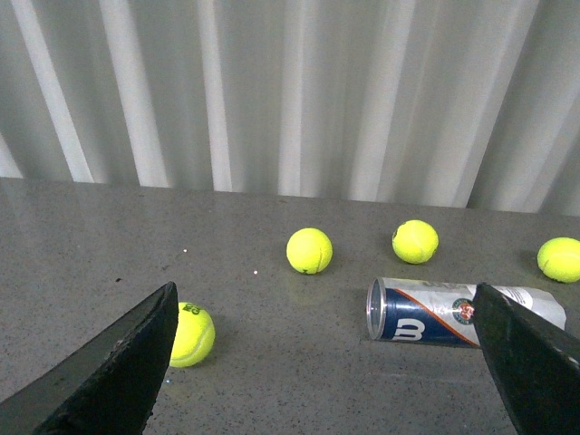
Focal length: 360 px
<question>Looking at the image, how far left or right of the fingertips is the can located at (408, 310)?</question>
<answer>The left/right gap between the gripper fingers and the can located at (408, 310) measures 0.119 metres right.</answer>
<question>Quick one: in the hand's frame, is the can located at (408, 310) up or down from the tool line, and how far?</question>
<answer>For the arm to point straight at the can located at (408, 310), its up/down shift in the tool frame is 0.206 metres down.</answer>
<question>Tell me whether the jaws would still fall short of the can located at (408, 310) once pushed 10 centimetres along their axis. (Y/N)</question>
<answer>Y</answer>
